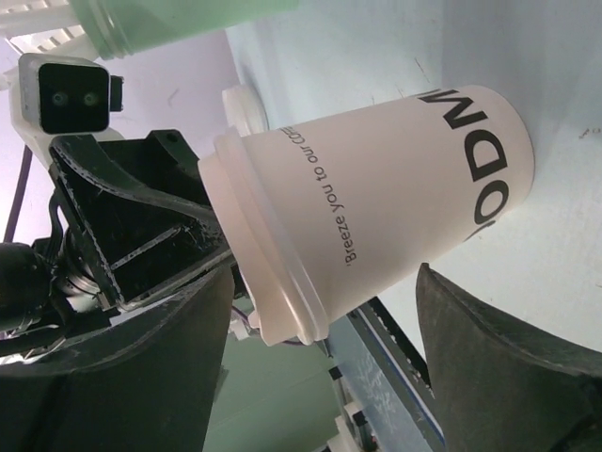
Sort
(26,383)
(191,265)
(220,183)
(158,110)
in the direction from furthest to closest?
(158,110) > (191,265) > (220,183) > (26,383)

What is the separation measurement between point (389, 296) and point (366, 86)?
218 millimetres

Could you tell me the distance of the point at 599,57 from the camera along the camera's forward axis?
0.117m

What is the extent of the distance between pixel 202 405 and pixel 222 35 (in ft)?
2.336

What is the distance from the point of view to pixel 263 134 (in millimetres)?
145

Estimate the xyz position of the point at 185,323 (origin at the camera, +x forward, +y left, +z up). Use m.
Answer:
(0.099, 0.028, -0.023)

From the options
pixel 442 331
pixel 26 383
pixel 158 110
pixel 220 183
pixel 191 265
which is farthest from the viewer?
pixel 158 110

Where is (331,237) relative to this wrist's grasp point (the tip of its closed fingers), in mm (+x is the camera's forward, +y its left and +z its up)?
(-17, -2, 13)

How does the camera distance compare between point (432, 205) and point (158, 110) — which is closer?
point (432, 205)

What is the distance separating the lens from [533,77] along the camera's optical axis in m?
0.141

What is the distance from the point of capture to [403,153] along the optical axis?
0.142m

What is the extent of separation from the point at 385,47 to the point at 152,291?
0.185m

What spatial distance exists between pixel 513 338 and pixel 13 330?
0.309m

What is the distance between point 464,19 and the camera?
0.535ft

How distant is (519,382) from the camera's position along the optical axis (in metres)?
0.067

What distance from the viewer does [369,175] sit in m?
0.137

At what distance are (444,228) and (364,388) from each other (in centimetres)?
64.8

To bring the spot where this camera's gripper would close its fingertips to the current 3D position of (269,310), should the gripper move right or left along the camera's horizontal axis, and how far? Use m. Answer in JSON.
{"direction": "left", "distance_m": 0.019}

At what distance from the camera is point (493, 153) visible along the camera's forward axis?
151 millimetres

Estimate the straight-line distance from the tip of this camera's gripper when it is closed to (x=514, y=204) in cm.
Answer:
9.0

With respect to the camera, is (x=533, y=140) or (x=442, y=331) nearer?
(x=442, y=331)

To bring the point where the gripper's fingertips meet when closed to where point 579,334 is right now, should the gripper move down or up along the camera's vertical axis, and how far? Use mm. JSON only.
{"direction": "down", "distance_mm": 31}

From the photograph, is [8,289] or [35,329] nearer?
[8,289]

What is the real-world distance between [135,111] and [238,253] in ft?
2.258

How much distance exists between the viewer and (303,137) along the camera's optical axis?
143 millimetres

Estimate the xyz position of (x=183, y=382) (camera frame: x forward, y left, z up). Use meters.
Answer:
(0.098, 0.028, -0.037)

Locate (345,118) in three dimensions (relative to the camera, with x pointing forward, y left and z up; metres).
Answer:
(0.153, -0.017, 0.041)
